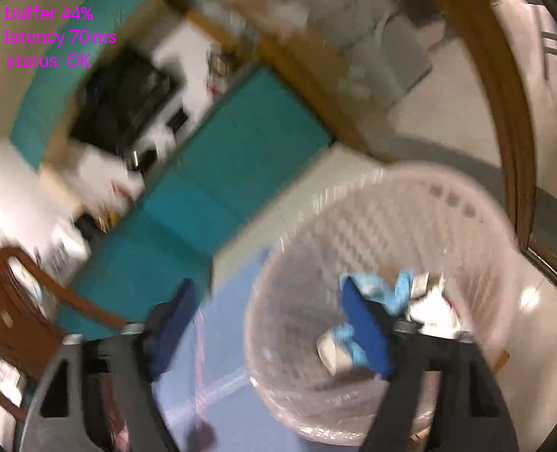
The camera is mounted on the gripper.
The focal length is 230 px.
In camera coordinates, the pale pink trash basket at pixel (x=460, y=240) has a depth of 18 cm.
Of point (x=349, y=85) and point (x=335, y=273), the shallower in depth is point (x=335, y=273).
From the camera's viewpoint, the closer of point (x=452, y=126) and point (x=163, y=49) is point (x=452, y=126).
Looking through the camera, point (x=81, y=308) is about 41 cm away.
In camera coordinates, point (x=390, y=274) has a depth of 35 cm.
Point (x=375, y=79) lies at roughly 51 cm from the camera.
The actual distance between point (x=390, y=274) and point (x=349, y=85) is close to 66 cm.
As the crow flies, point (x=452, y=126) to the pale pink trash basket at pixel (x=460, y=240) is 39 cm.
